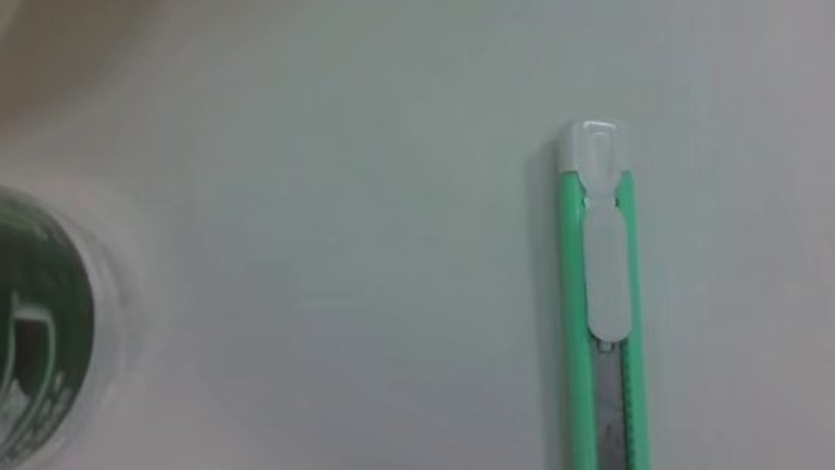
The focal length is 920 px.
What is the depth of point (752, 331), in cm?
20.2
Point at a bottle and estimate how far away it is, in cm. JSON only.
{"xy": [17, 298], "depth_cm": 14.5}
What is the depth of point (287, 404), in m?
0.201
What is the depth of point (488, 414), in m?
0.200
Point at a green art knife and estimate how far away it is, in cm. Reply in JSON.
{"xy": [597, 207], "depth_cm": 19.8}
